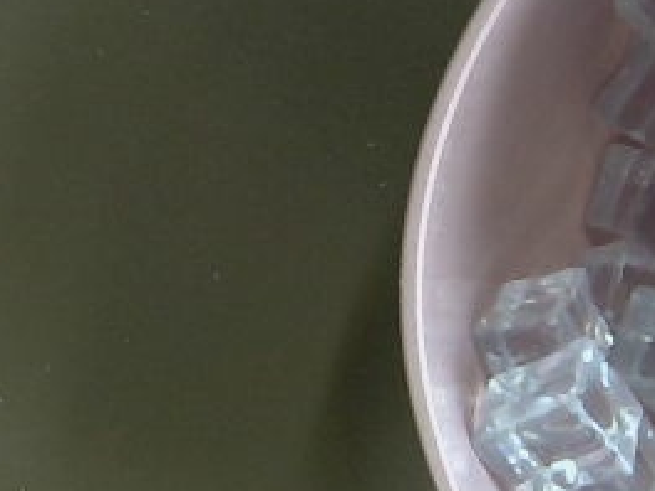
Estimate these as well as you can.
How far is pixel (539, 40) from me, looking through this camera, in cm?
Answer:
About 22.9 cm.
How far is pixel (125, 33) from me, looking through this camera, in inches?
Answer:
About 11.8 in.
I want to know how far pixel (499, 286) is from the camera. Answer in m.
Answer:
About 0.260 m.
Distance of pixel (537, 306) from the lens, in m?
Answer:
About 0.246 m.
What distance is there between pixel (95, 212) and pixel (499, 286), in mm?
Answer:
About 112 mm.
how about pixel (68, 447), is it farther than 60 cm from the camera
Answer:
Nope.
